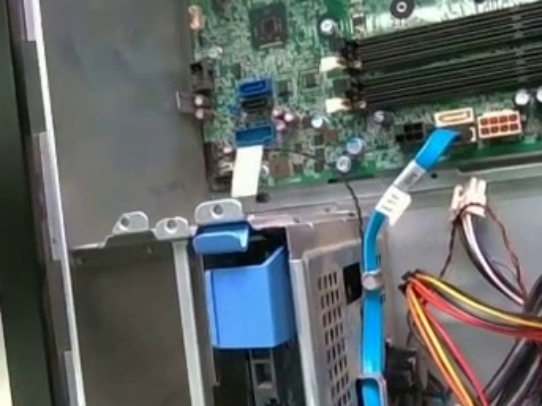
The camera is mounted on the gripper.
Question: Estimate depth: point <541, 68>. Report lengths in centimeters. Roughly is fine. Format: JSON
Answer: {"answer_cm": 29}

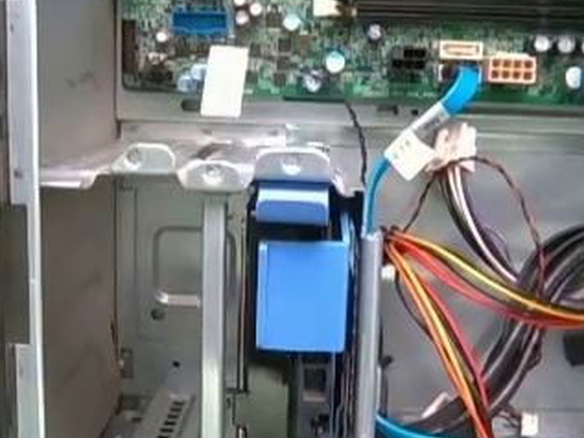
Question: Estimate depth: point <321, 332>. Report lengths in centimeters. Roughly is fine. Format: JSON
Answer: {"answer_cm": 17}

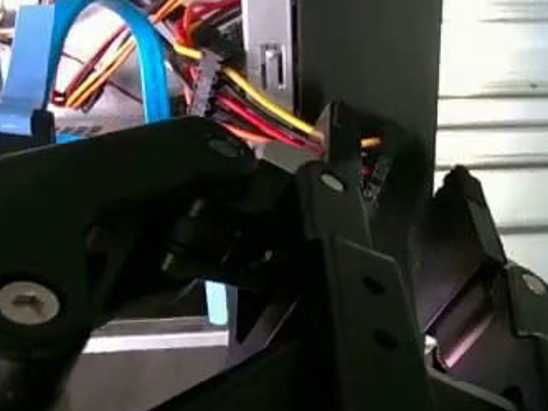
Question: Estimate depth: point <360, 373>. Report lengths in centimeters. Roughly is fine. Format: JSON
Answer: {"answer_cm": 8}

